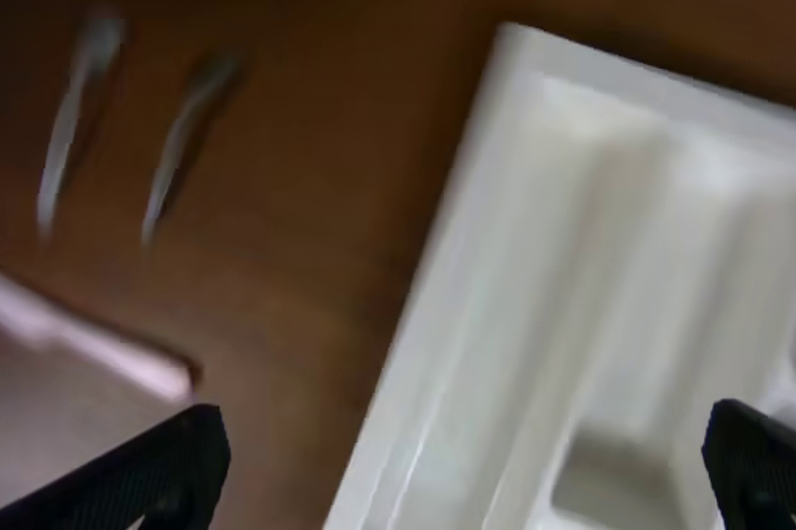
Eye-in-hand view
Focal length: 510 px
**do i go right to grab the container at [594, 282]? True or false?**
True.

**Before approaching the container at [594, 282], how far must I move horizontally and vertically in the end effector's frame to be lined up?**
Right: 7.1 centimetres; down: 7.2 centimetres.

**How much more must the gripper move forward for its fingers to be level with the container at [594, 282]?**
18.2 centimetres.

